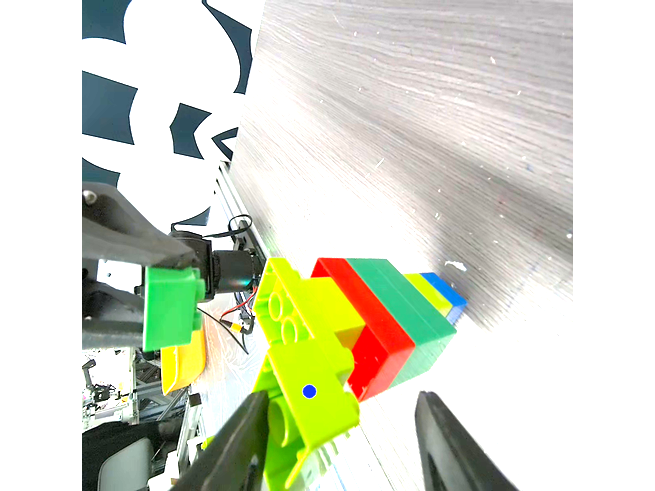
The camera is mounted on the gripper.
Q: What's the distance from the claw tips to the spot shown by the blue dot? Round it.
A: 0.02 meters
